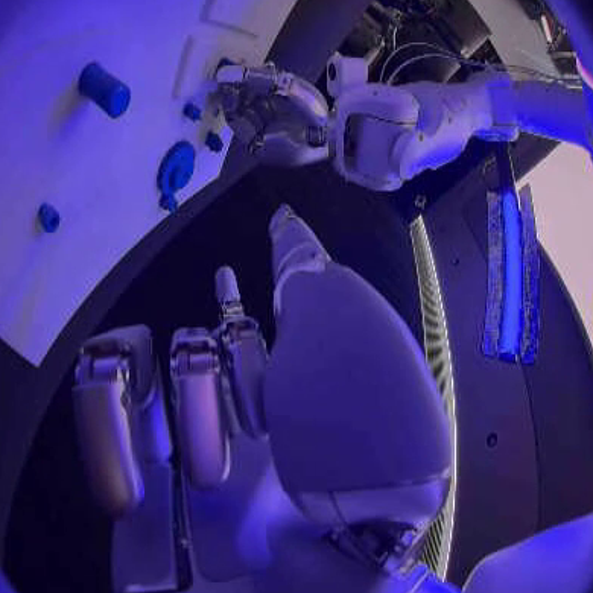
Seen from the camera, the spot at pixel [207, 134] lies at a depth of 9.6in.
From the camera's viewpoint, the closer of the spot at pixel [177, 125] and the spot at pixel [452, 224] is the spot at pixel [177, 125].
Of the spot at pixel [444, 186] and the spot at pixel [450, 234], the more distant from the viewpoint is the spot at pixel [444, 186].
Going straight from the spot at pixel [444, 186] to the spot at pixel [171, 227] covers 121.9in.
